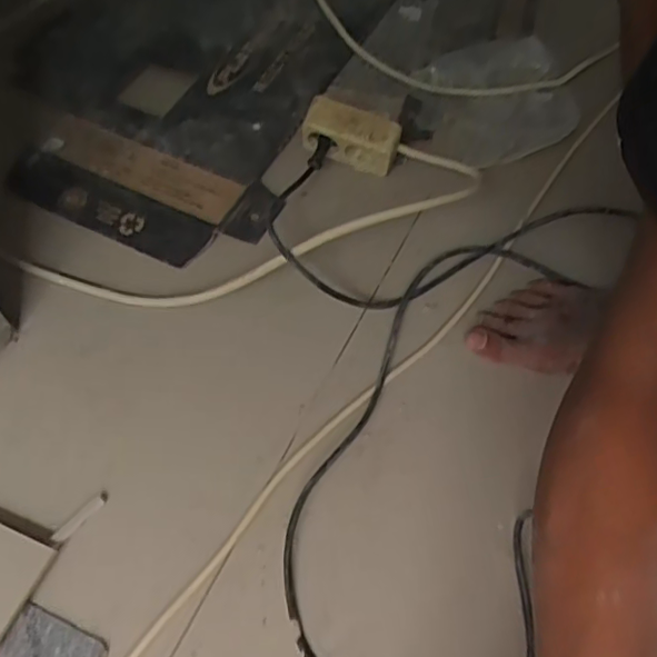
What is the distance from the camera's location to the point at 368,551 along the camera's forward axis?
527mm

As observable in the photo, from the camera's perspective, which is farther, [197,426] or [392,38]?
[392,38]

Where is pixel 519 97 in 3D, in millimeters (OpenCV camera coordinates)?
(244, -294, 817)

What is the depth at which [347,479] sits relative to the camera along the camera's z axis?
56.1cm

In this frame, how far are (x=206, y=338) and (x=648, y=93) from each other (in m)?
0.429

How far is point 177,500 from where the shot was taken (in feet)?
1.765

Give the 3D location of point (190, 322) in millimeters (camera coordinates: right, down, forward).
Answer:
(-134, -5, 620)

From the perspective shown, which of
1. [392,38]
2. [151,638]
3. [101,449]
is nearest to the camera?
[151,638]

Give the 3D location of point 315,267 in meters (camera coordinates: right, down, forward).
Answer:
(-0.015, -0.067, 0.700)

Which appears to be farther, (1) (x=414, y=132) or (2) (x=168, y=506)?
(1) (x=414, y=132)

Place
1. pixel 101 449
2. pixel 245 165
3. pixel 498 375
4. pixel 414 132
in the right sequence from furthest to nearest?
pixel 414 132, pixel 245 165, pixel 498 375, pixel 101 449

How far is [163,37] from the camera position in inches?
30.90

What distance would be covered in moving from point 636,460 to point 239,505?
0.333 metres

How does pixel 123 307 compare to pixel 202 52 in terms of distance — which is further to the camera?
pixel 202 52

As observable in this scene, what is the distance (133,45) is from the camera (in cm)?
78.4

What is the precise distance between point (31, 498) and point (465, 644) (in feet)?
1.230

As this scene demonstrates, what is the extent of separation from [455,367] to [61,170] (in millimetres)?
473

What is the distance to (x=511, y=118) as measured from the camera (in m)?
0.782

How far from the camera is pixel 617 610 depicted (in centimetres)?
30.3

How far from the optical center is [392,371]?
60.8 centimetres

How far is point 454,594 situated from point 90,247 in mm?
480

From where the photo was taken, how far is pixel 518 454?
571mm

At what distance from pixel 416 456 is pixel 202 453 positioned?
19.1 cm
